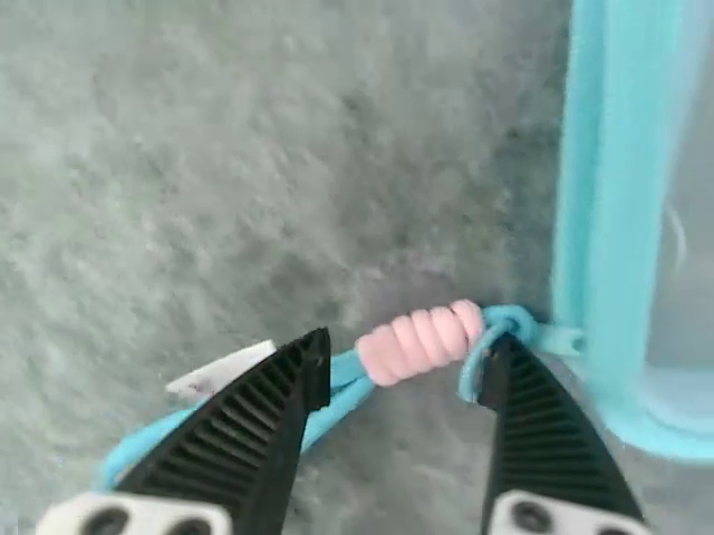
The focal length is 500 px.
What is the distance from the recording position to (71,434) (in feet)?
0.657

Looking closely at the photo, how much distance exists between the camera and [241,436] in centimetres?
9.4

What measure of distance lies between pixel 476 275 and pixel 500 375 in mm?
42

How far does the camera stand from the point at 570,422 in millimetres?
97

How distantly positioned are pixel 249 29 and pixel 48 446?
180 millimetres

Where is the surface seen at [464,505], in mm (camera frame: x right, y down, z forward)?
(32, 78, 167)

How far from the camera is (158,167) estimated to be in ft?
0.539

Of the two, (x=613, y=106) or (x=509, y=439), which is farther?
(x=613, y=106)

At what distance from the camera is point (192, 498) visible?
0.080 m

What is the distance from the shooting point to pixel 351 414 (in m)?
0.168

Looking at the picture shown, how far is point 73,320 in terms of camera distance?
0.611 ft

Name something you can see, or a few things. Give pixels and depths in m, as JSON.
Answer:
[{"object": "pouch", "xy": [608, 223], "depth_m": 0.123}]

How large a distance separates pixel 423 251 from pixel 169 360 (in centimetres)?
10.0

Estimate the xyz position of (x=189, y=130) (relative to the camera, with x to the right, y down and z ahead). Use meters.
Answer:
(-0.056, -0.043, 0.159)

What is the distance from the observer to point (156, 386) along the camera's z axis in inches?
7.31

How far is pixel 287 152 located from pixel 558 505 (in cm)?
11.9

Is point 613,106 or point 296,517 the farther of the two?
point 296,517

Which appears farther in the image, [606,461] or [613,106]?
[613,106]
